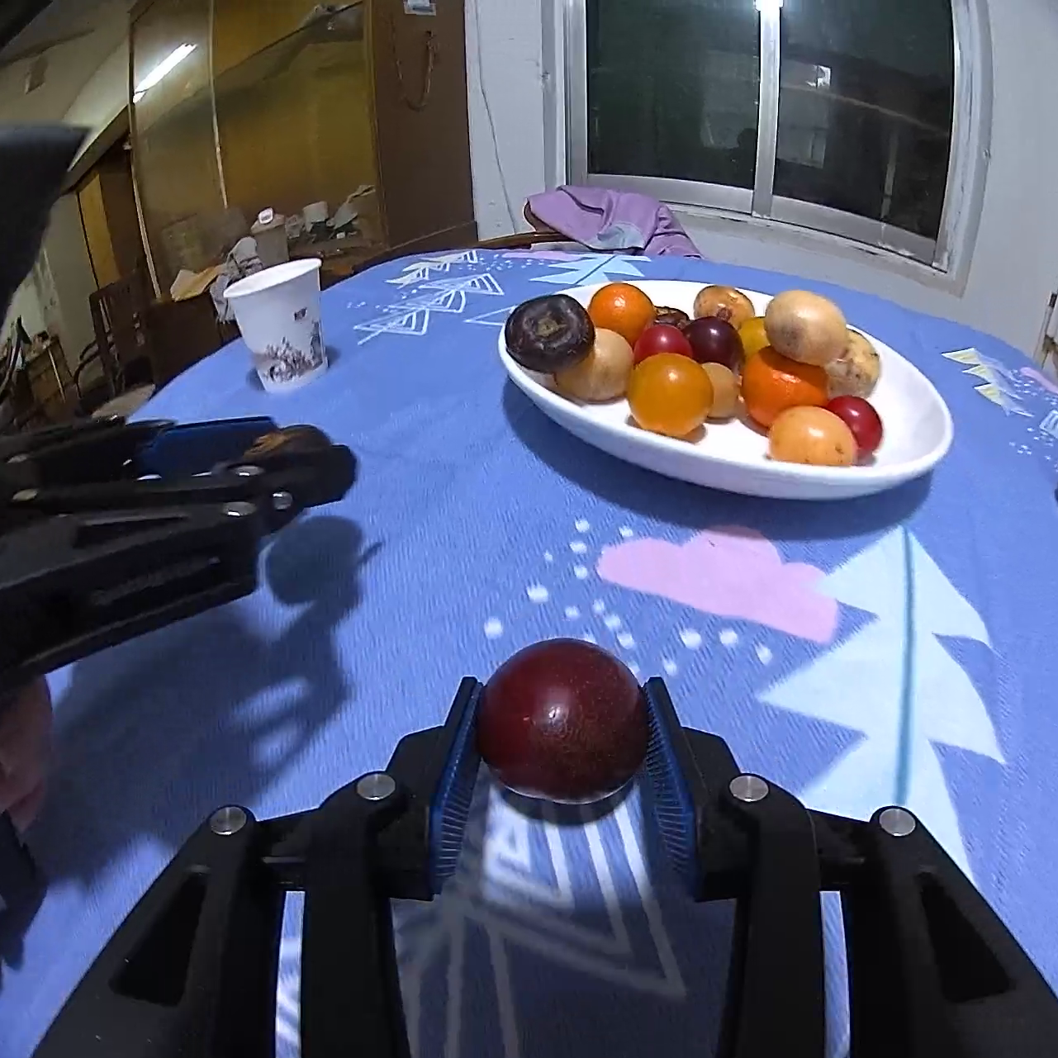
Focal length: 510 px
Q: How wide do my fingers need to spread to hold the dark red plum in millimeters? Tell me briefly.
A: roughly 37 millimeters
